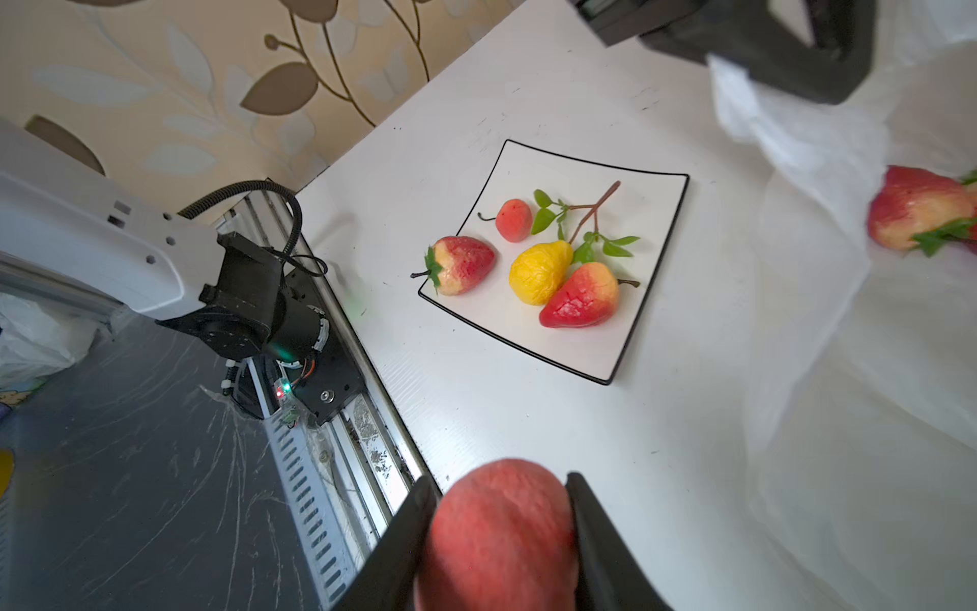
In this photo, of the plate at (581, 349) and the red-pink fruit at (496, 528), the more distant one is the plate.
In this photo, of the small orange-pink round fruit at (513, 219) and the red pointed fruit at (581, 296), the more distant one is the small orange-pink round fruit.
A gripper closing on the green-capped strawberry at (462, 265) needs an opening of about 7.0 centimeters.
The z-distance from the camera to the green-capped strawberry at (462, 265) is 33.3 centimeters.
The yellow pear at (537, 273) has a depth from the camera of 30.7 centimeters.
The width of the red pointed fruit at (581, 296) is 6.0 centimeters.
